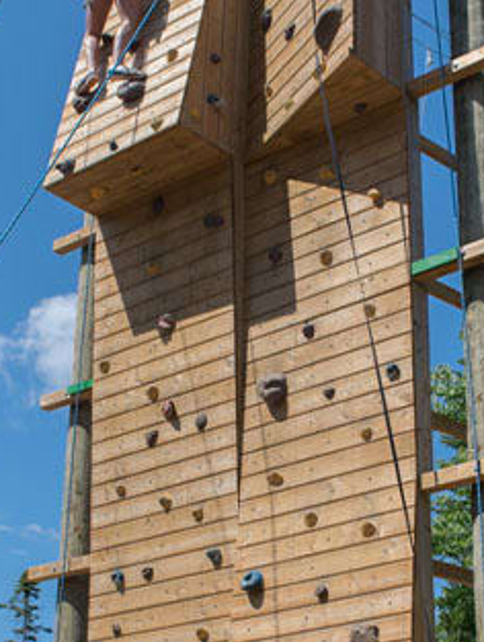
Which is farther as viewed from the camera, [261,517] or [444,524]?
[444,524]

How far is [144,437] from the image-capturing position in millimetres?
7349

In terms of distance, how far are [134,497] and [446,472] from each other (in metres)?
2.37

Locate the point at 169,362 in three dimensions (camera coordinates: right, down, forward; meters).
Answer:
(-0.46, 0.27, 7.34)

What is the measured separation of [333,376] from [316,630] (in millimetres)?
1417

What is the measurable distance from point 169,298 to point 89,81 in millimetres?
1716

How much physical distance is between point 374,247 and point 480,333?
83 centimetres

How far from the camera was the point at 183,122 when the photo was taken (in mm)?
6998

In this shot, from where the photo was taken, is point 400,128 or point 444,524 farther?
point 444,524

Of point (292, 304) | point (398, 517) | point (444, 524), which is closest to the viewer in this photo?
point (398, 517)

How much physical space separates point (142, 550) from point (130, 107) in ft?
9.09

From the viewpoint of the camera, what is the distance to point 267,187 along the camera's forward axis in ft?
23.8

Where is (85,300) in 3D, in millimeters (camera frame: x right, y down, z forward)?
(-1121, -134, 8453)

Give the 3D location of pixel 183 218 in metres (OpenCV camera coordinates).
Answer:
(-0.37, -0.65, 7.60)

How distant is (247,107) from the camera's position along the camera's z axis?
7.47m

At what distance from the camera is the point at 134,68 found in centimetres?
759

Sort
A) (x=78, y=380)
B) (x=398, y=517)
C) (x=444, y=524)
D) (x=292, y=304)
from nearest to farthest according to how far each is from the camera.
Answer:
(x=398, y=517), (x=292, y=304), (x=78, y=380), (x=444, y=524)

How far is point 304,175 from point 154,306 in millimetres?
1345

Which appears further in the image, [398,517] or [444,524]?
[444,524]

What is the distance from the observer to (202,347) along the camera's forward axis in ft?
23.4

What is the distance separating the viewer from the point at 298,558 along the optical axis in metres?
6.07

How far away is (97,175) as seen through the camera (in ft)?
25.1

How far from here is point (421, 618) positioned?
5.53m
